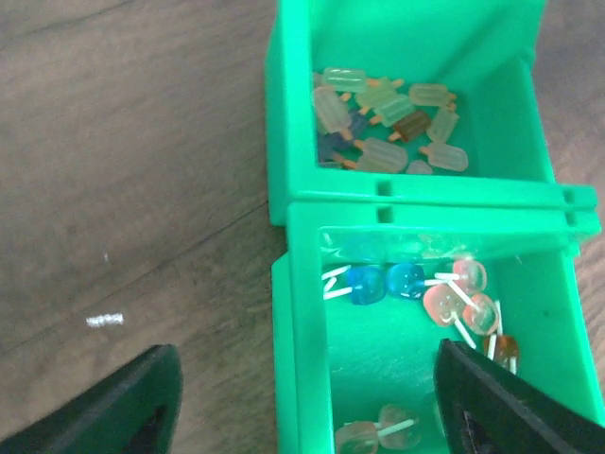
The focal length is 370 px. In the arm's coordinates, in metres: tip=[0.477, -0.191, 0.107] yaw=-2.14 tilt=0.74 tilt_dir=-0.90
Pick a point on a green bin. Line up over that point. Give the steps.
Green bin: pixel (471, 46)
Going straight down, the gripper lands at: (293, 360)
Error right in the image ≈ 0.117 m
Error up in the image ≈ 0.169 m
Image right, in the arm's axes = (cos(yaw), sin(yaw)) = (cos(-2.14), sin(-2.14)) = (-0.539, -0.842)
Image up, in the arm's axes = (-sin(yaw), cos(yaw)) = (0.842, -0.539)
Move = error right * image right + error up * image up = 0.117 * (-0.539, -0.842) + 0.169 * (0.842, -0.539) = (0.079, -0.190) m
Goal = tip + move = (0.477, -0.191) + (0.079, -0.190) = (0.556, -0.381) m
Distance to move = sqrt(0.079^2 + (-0.190)^2) = 0.206 m
Lined up before the move (within 0.02 m)? 0.206 >= 0.02, so no
